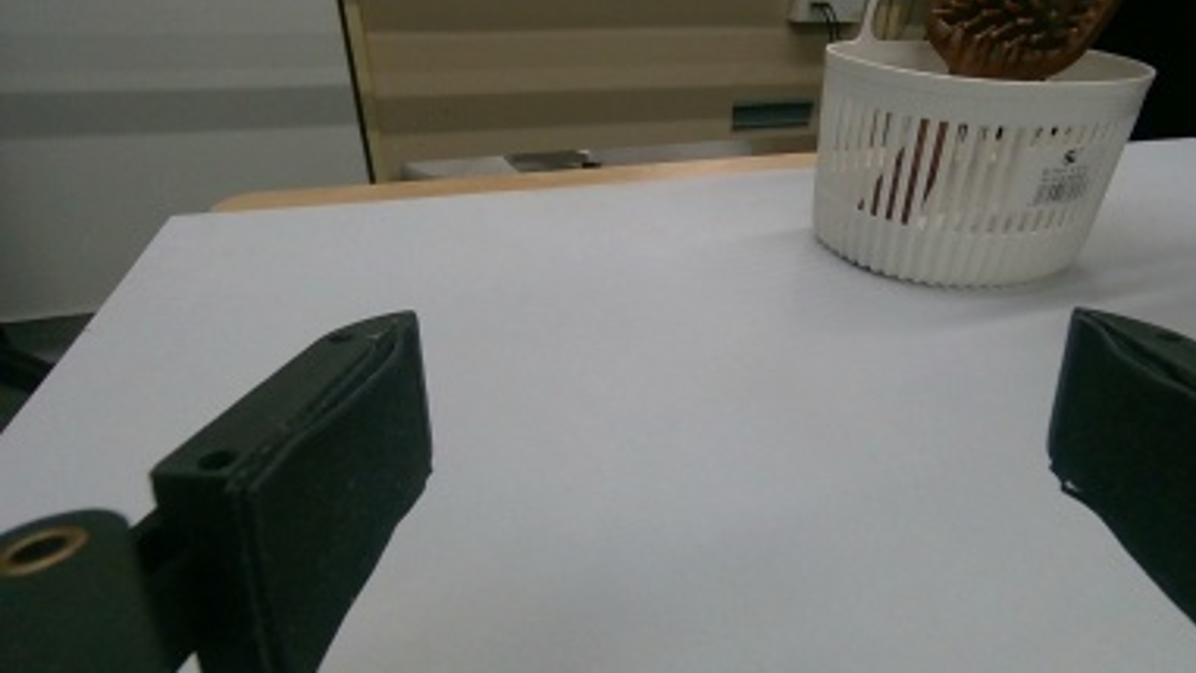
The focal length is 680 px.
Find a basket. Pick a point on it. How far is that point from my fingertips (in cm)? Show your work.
Where the fingertips would meet: at (722, 342), depth ≈ 11.4 cm
Basket: at (965, 164), depth ≈ 30.2 cm
Ahead = object depth - fingertip depth = 30.2 - 11.4 = 18.8 cm
Right of the fingertips ≈ 12.5 cm
Down from the fingertips ≈ -6.7 cm
Total distance = √(ahead² + right² + down²) = √(18.8² + 12.5² + (-6.7)²) = 23.5 cm
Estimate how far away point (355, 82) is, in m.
1.291
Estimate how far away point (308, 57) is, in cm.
123.5
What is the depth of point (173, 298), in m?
0.304
